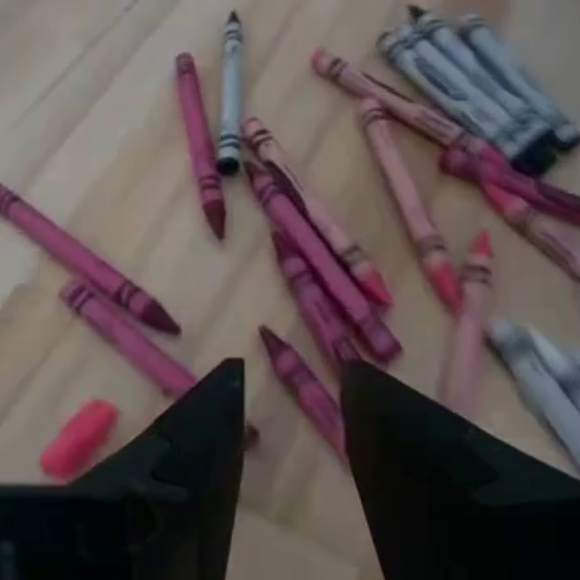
What's the sideways correction so the jaws line up with the dark red crayon at column 47, row 234 in centimetres? Count right as positive. -8.1
Figure out whether the silvery grey crayon at column 492, row 50 lies left or right of the hand. right
The dark red crayon at column 47, row 234 — how far ahead of the fingertips along the approach axis in centimetres? 8.2
In the direction the fingers point, how far is the silvery grey crayon at column 492, row 50 ahead of the jaws in centimetres? 14.4
